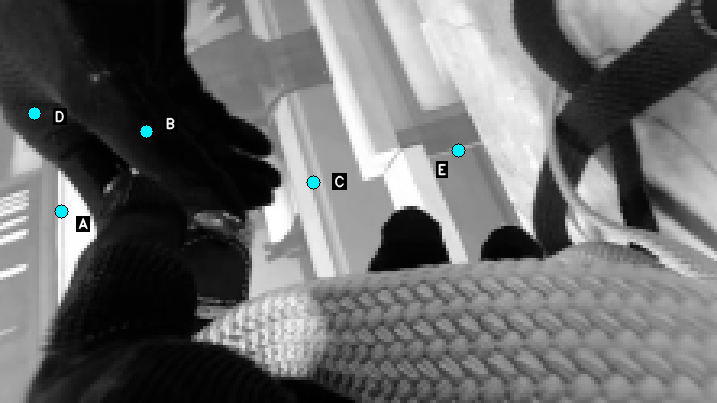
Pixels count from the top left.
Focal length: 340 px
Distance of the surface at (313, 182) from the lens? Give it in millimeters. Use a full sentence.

The surface at (313, 182) has a depth from the camera of 487 mm.

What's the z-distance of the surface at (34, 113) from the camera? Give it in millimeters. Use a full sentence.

By my estimate, the surface at (34, 113) is 121 mm from the camera.

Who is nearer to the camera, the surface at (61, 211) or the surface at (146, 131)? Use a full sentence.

Between the surface at (61, 211) and the surface at (146, 131), the lens is nearest to the surface at (146, 131).

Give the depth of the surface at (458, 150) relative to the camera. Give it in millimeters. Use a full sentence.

By my estimate, the surface at (458, 150) is 497 mm from the camera.

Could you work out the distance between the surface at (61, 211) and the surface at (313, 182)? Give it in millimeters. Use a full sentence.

The distance of the surface at (61, 211) from the surface at (313, 182) is about 396 mm.

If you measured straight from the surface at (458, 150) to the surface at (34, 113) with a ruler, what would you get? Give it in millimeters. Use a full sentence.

The real-world distance between the surface at (458, 150) and the surface at (34, 113) is approximately 461 mm.

